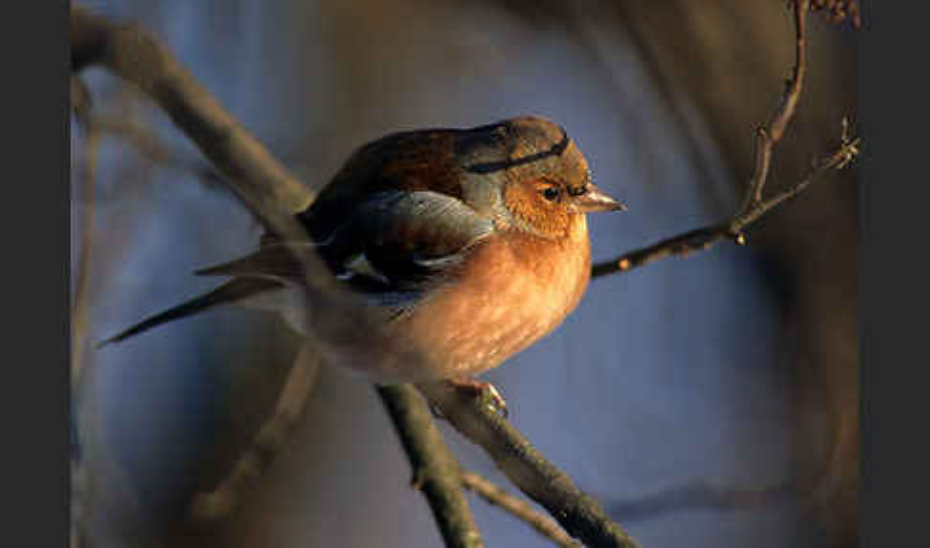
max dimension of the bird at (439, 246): 0.14 m
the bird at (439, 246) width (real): 0.07 m
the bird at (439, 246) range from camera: 0.41 m
